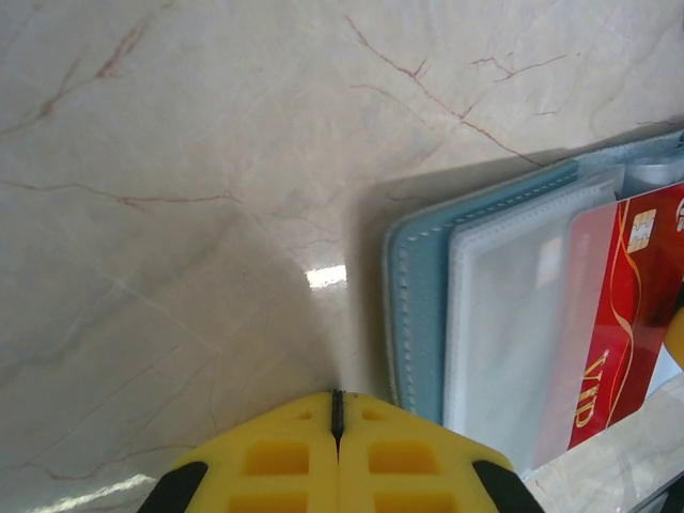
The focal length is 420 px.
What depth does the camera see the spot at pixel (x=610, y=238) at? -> 101mm
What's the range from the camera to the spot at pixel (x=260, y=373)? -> 81mm
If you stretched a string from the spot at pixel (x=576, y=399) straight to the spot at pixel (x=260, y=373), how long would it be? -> 96mm
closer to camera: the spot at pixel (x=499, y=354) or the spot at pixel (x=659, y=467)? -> The spot at pixel (x=499, y=354)
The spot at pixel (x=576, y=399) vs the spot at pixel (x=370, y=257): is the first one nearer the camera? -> Nope
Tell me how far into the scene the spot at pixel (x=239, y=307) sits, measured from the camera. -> 74mm
